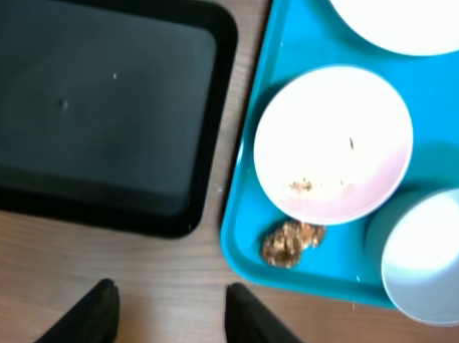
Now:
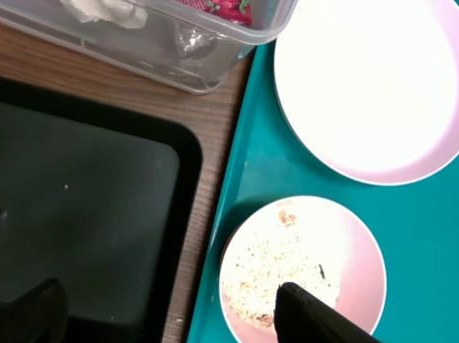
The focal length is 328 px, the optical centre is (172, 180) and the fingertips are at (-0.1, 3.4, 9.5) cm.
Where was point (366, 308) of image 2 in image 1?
[388, 174]
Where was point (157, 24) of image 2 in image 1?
out of view
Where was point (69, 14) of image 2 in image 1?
out of view
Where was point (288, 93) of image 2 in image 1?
out of view
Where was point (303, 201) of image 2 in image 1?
[335, 71]
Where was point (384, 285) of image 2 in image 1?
[408, 152]
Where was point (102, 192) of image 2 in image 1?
[147, 80]
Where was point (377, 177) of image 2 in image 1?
[419, 47]
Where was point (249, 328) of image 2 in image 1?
[283, 195]
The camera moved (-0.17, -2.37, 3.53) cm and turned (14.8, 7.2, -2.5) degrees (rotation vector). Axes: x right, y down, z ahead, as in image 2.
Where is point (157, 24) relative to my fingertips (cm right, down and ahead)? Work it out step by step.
Match in image 1: out of view, so can't triangulate
Depth by eye: about 23.3 cm
Right of the camera = (x - centre x) * depth / focal length = (157 - 172) * 23.3 / 328 = -1.1 cm
Down from the camera = (y - centre y) * depth / focal length = (24 - 180) * 23.3 / 328 = -11.1 cm
From the fingertips = (right, down, depth) - fingertips = (-1.1, -11.1, 23.3) - (-0.1, 3.4, 9.5) = (-1.0, -14.5, 13.8) cm
Between the fingers? no
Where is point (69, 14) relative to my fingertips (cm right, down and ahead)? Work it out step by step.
Match in image 1: out of view, so can't triangulate
Depth by eye: about 23.8 cm
Right of the camera: about -7.6 cm
Down from the camera: about -12.2 cm
From the fingertips = (right, down, depth) - fingertips = (-7.6, -12.2, 23.8) - (-0.1, 3.4, 9.5) = (-7.5, -15.6, 14.3) cm
Between the fingers? no
